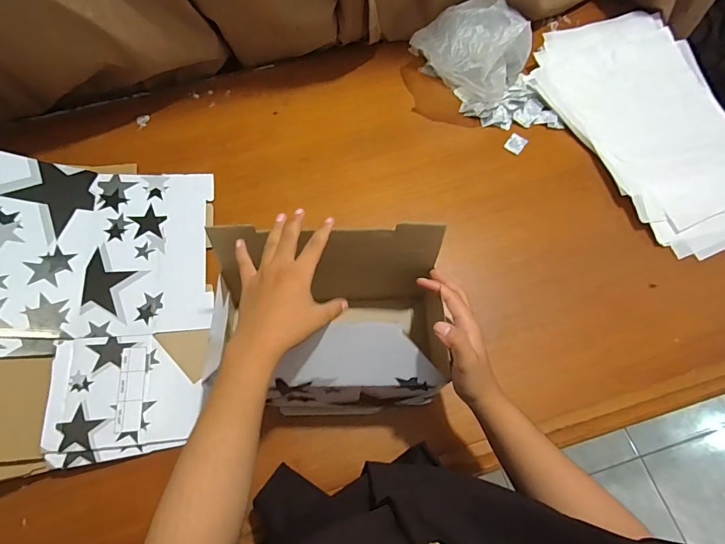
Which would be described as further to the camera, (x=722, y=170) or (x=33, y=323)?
(x=722, y=170)

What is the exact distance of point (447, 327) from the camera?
1.294 ft

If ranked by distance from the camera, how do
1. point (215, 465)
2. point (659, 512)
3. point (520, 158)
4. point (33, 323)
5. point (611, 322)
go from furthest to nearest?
point (659, 512) → point (520, 158) → point (611, 322) → point (33, 323) → point (215, 465)

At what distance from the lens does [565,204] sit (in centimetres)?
65.7

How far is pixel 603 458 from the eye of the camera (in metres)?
1.230

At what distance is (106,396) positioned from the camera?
508 mm

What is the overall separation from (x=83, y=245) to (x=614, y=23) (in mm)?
1006

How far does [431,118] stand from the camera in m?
0.732

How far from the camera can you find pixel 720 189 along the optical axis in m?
0.654

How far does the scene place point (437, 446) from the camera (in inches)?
24.04

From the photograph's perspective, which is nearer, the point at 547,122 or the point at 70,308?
the point at 70,308

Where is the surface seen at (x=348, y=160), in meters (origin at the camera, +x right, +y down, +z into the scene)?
(-0.027, -0.193, 0.698)

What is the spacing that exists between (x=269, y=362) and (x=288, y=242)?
0.126m

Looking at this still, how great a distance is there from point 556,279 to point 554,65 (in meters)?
0.452

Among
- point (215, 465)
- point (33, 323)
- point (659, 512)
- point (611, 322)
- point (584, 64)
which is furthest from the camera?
point (659, 512)

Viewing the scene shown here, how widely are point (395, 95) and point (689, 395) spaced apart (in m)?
0.642

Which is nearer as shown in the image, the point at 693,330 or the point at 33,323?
the point at 33,323

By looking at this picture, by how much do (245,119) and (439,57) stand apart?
13.83 inches

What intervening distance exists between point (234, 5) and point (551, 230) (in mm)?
606

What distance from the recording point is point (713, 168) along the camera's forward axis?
2.144 ft

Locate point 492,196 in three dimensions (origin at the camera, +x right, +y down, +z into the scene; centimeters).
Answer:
(20.7, -12.3, 67.4)

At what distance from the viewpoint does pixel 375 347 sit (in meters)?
0.435

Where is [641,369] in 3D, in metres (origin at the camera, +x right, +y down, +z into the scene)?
(0.378, 0.133, 0.593)
